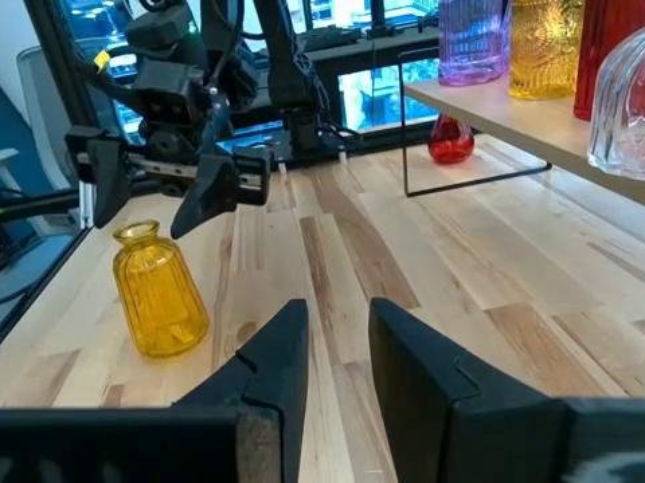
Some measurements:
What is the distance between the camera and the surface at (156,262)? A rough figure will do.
34 cm
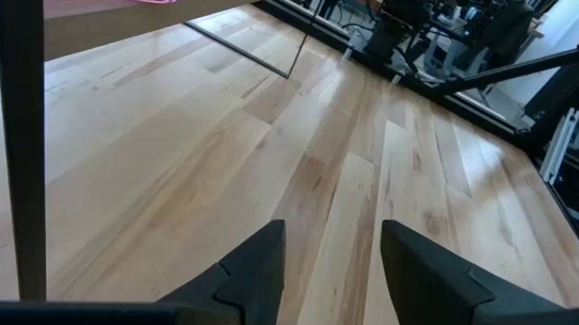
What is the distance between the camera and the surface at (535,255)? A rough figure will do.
38 cm
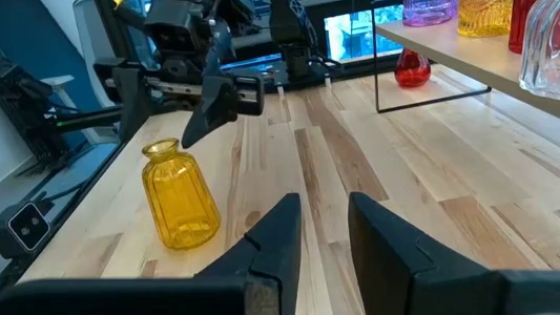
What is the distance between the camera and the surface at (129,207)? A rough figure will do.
46 cm
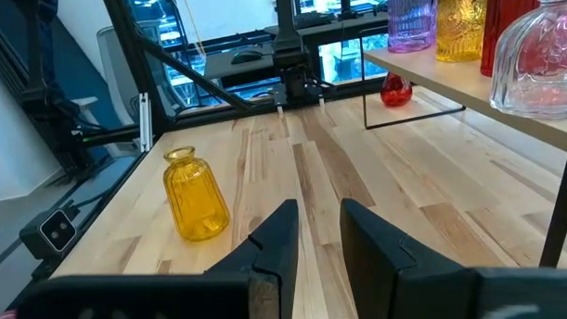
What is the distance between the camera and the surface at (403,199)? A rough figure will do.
38 cm
